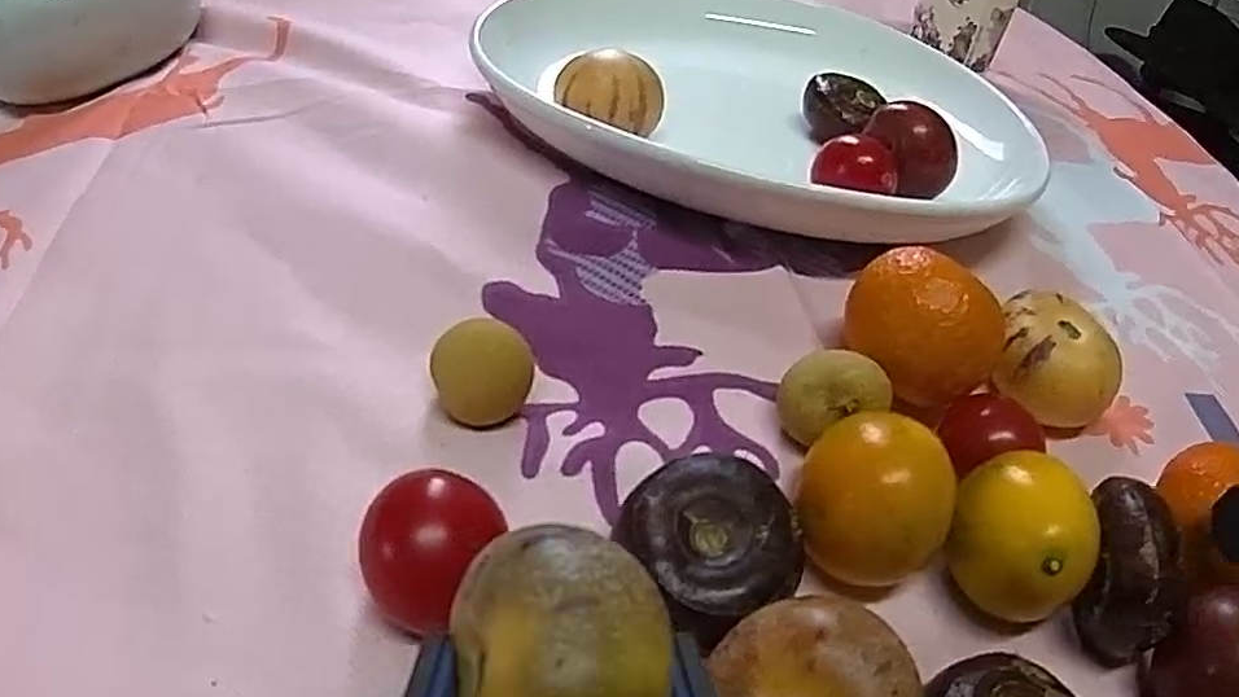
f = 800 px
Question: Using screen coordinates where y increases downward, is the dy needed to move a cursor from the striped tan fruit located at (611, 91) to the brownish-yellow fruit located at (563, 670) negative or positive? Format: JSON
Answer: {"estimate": "positive"}

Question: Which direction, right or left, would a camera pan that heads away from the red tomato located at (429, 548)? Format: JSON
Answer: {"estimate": "right"}

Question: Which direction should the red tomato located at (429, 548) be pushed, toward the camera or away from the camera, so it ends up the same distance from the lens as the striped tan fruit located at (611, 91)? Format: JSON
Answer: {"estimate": "away from the camera"}

